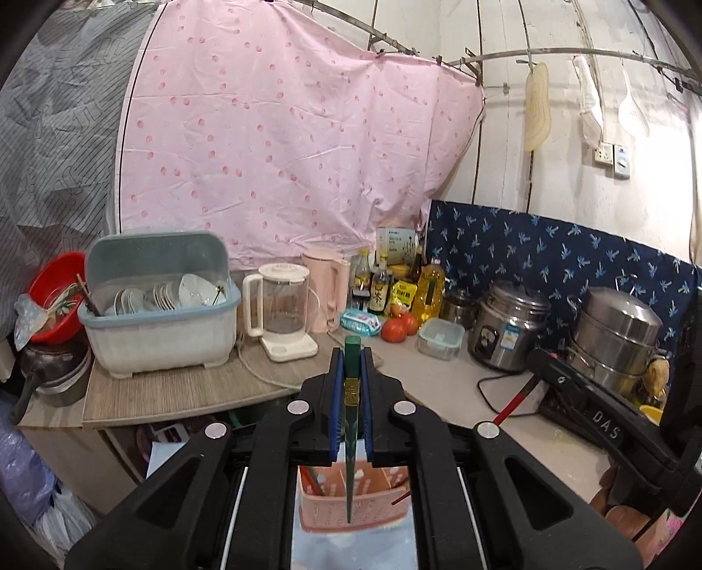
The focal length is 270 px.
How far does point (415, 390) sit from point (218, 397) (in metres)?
0.483

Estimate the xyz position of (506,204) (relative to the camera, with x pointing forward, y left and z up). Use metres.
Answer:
(1.020, -0.684, 0.354)

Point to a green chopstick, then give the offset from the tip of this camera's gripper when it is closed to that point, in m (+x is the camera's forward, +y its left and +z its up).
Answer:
(352, 421), offset (-0.019, 0.000, -0.027)

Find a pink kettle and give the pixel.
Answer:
(327,285)

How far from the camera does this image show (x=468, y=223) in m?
1.089

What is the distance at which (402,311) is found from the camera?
3.362 feet

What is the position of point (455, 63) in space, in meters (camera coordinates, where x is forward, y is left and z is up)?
(0.900, -0.497, 1.062)

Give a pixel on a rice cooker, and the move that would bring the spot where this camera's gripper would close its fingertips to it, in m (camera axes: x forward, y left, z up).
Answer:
(509, 330), offset (0.573, -0.472, -0.103)

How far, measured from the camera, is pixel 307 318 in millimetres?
817

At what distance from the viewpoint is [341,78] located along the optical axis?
76.3 centimetres

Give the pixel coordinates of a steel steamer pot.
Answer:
[614,337]

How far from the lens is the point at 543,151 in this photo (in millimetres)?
823

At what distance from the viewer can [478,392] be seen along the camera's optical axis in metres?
0.657

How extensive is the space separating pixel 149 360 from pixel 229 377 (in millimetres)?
198

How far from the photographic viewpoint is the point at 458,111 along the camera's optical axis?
38.61 inches

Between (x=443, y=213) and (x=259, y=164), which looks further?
(x=443, y=213)

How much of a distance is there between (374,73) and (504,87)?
63.8cm

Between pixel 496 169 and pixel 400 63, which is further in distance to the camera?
pixel 496 169

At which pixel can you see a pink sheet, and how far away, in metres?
[285, 145], 0.744 metres

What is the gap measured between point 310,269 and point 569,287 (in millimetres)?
909

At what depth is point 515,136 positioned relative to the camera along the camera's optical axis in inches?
35.90

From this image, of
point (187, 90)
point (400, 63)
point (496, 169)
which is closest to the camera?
point (187, 90)

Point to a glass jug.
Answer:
(281, 307)
